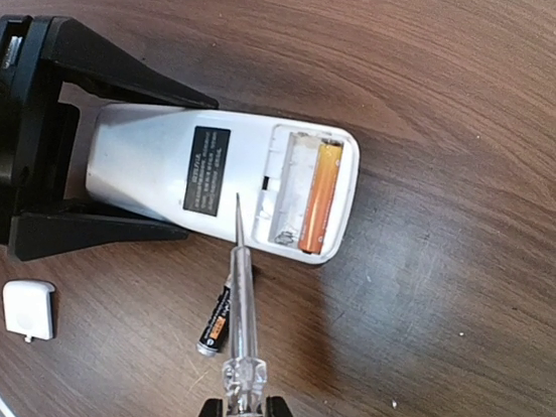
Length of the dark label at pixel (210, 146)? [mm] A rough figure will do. Looks like 36 millimetres.
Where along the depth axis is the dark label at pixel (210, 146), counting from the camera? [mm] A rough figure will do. Its depth is about 139 millimetres.
